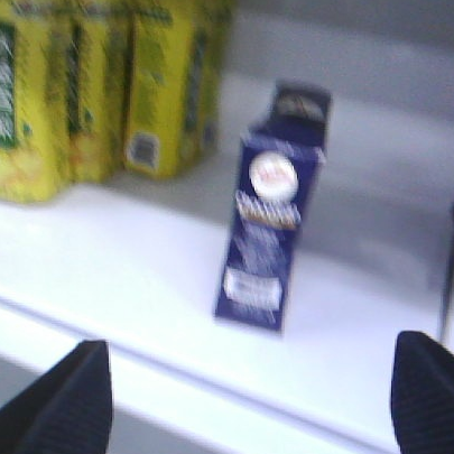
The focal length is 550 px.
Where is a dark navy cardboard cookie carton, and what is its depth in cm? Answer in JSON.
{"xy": [283, 149], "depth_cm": 27.6}
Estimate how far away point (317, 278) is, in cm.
41.1
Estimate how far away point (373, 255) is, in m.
0.465
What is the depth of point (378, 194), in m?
0.576
